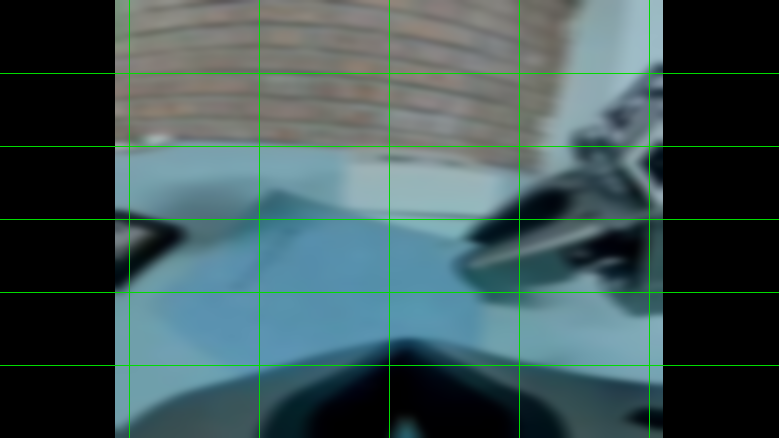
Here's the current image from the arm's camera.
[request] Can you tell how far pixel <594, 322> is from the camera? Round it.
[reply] Roughly 17 cm from the viewpoint.
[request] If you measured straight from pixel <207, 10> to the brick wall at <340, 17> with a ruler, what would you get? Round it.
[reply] It's about 34 cm.
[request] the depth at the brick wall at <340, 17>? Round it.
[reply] The camera is 50 cm from the brick wall at <340, 17>.
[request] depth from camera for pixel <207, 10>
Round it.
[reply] It's about 44 cm away.
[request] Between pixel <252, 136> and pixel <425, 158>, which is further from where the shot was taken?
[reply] I think pixel <252, 136>.
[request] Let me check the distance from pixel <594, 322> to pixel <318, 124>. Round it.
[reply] It's about 65 cm.
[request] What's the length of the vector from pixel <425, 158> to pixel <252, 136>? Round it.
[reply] Best guess: 48 cm.
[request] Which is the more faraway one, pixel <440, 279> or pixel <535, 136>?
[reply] It's pixel <535, 136>.
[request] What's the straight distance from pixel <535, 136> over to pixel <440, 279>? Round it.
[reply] The distance is about 70 cm.
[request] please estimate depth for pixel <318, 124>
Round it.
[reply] It's about 61 cm away.
